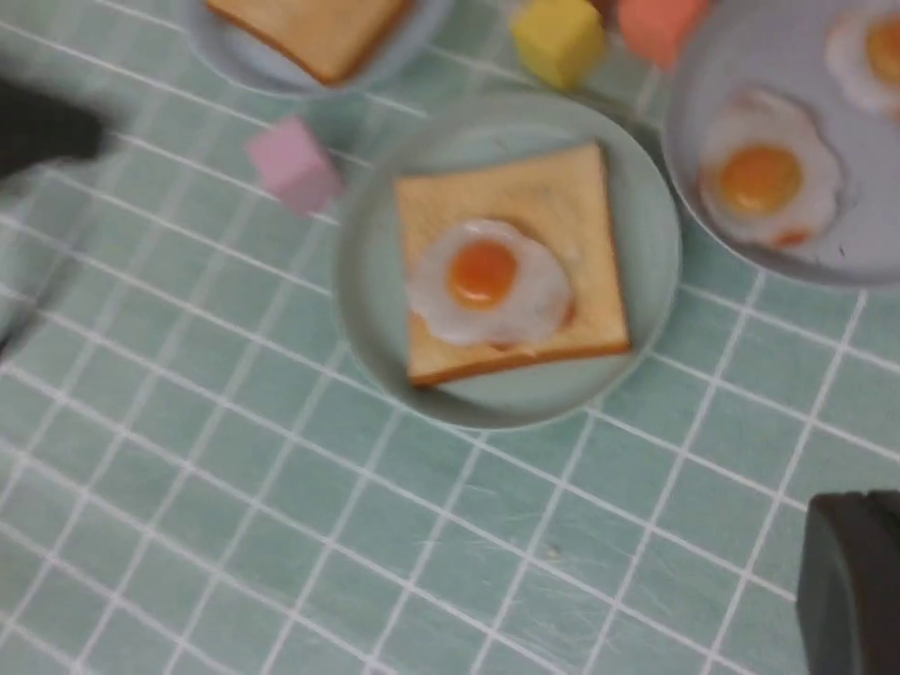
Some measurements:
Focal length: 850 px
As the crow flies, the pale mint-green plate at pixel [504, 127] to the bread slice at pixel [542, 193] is 5.6 centimeters.
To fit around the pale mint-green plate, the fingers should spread 18.6 centimeters.
